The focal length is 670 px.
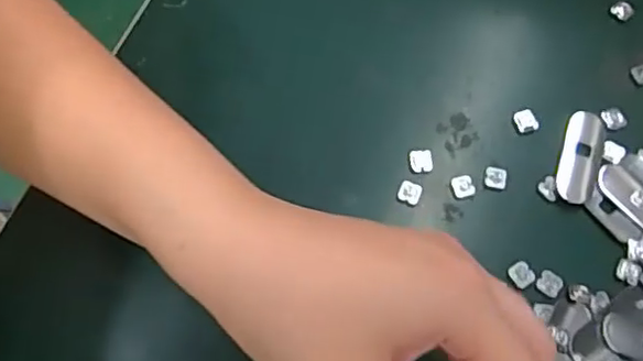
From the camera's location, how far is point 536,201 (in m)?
0.320

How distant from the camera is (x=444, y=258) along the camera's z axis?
0.201 metres

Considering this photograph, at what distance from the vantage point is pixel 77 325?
0.989 feet

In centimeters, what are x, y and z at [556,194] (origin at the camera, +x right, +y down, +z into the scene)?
(11.3, 0.7, 32.2)

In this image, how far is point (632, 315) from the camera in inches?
11.79

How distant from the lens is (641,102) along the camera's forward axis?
342mm

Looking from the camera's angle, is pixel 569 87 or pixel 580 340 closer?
pixel 580 340

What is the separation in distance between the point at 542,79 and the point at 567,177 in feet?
0.185

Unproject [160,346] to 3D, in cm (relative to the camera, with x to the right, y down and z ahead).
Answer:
(-7.3, 7.5, 30.2)

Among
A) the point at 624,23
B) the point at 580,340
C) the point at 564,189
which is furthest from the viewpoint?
the point at 624,23

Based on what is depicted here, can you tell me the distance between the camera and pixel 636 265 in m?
0.308

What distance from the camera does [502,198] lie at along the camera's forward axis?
321 mm

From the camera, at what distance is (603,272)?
307 mm

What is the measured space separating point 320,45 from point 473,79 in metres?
0.082

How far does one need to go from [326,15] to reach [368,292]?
0.208 m

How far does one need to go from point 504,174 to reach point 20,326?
23.4cm

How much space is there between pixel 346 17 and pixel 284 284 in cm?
20.3

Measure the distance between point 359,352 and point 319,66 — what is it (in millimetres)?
192

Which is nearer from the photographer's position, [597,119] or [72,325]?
[72,325]

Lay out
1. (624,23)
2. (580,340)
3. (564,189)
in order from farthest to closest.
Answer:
(624,23)
(564,189)
(580,340)

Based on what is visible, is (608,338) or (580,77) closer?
(608,338)

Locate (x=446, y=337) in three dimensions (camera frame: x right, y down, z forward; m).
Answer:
(0.037, 0.046, 0.195)

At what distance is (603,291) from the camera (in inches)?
11.95
